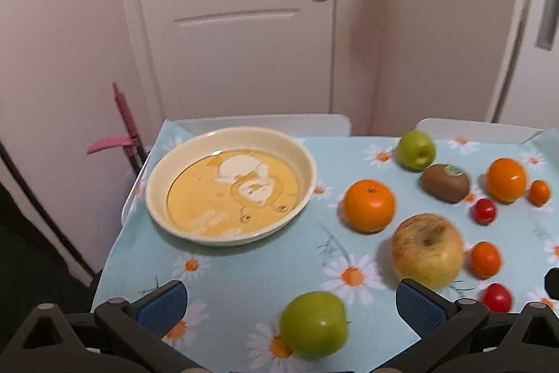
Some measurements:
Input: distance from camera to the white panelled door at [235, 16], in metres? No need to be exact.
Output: That's 1.08 metres.
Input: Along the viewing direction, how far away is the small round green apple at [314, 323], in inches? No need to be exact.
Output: Around 9 inches.
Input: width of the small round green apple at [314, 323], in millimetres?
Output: Maybe 54 millimetres.
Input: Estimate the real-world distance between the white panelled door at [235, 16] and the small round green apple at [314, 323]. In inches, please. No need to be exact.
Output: My estimate is 47 inches.
